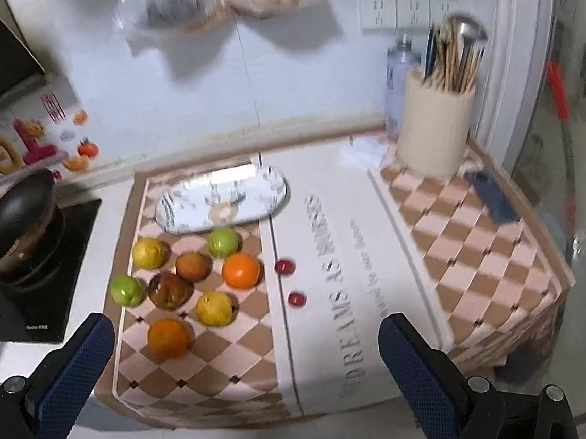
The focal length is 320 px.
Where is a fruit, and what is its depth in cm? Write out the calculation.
Position in the image: (241, 269)
Opposite edges: (223, 262), (260, 280)
Apparent size = sqrt((260 - 223)^2 + (280 - 262)^2) = 41 px
Physical size ≈ 6.6 cm
Distance from the camera = focal length * physical size / apparent size = 320 * 6.6 / 41 = 51.5 cm
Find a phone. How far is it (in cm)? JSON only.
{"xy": [491, 196], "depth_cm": 51.2}
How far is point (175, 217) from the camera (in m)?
0.660
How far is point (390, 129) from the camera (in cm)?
69.0
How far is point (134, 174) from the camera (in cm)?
80.8
